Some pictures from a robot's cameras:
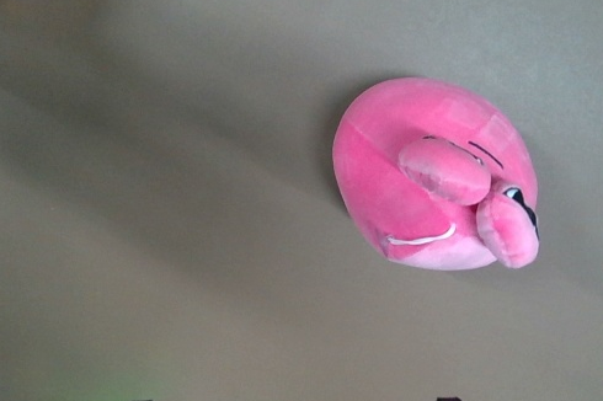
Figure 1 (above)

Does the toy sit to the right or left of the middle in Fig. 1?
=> right
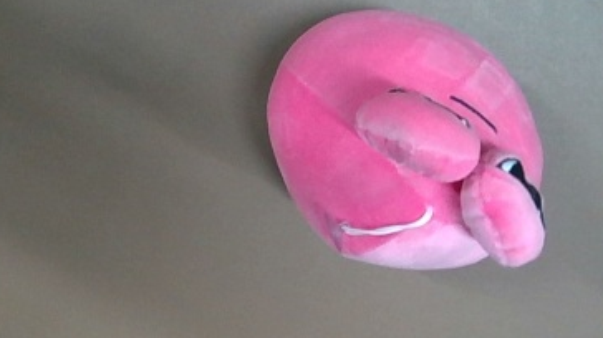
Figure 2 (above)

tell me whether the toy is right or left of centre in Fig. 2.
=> right
